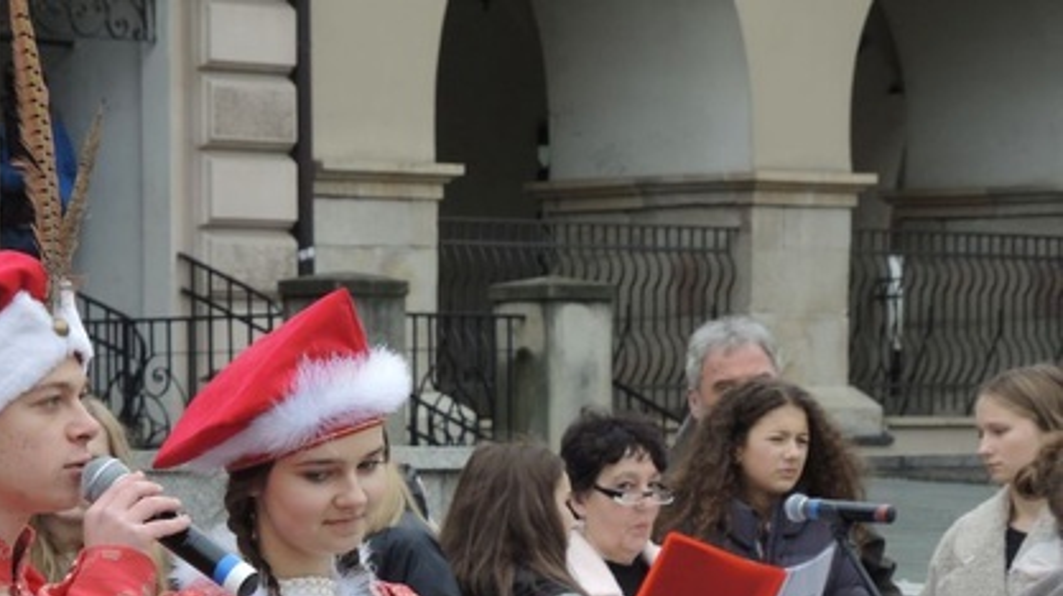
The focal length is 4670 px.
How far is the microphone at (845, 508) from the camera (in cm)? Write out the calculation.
Edges: (784, 507), (895, 511)
Actual size across the line of sight ≈ 22.9 cm
Size in the image = sqrt((895 - 784)^2 + (511 - 507)^2) = 111 px
Depth = focal length * actual size / size in the image = 4670 * 22.9 / 111 = 963.5 cm
